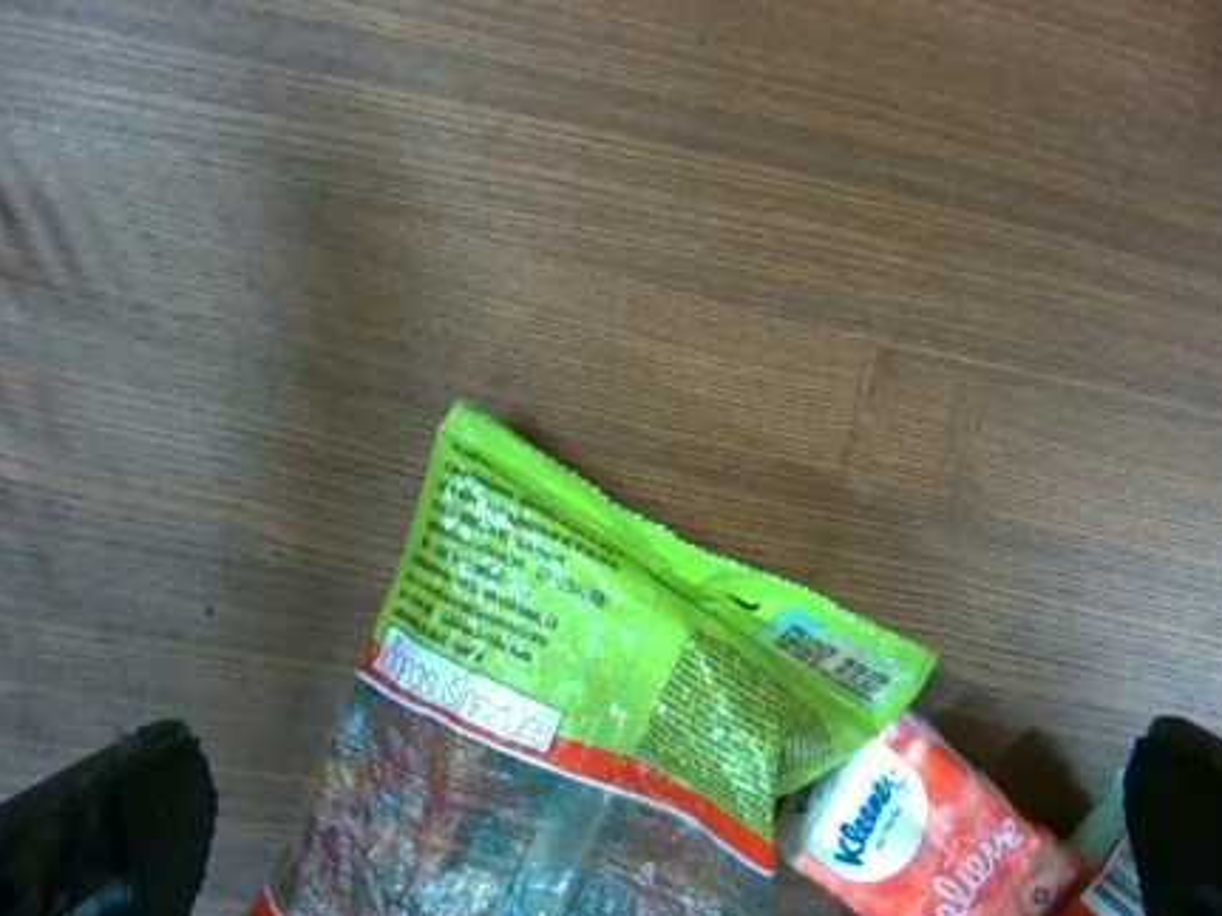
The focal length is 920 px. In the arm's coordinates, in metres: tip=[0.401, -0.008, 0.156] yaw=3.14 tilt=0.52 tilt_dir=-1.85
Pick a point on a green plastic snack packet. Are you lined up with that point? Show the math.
Green plastic snack packet: at (619, 684)
Where the gripper would land: (589, 607)
Offset right in the image: about 0.007 m
Offset up in the image: about -0.018 m
Image right, in the arm's axes = (cos(yaw), sin(yaw)) = (cos(3.14), sin(3.14)) = (-1.000, 0.002)
Image up, in the arm's axes = (-sin(yaw), cos(yaw)) = (-0.002, -1.000)
Move = offset right * image right + offset up * image up = 0.007 * (-1.000, 0.002) + (-0.018) * (-0.002, -1.000) = (-0.007, 0.018) m
Target = tip + move = (0.401, -0.008) + (-0.007, 0.018) = (0.394, 0.010) m
Length of the move = sqrt((-0.007)^2 + 0.018^2) = 0.019 m
Lined up (within 0.02 m)? 0.019 < 0.02, so yes
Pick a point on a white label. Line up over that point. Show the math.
White label: at (455, 687)
Where the gripper would land: (589, 607)
Offset right in the image: about -0.032 m
Offset up in the image: about -0.020 m
Image right, in the arm's axes = (cos(yaw), sin(yaw)) = (cos(3.14), sin(3.14)) = (-1.000, 0.002)
Image up, in the arm's axes = (-sin(yaw), cos(yaw)) = (-0.002, -1.000)
Move = offset right * image right + offset up * image up = -0.032 * (-1.000, 0.002) + (-0.020) * (-0.002, -1.000) = (0.032, 0.020) m
Target = tip + move = (0.401, -0.008) + (0.032, 0.020) = (0.433, 0.012) m
Length of the move = sqrt(0.032^2 + 0.020^2) = 0.038 m
Lined up already (within 0.02 m)? 0.038 >= 0.02, so no
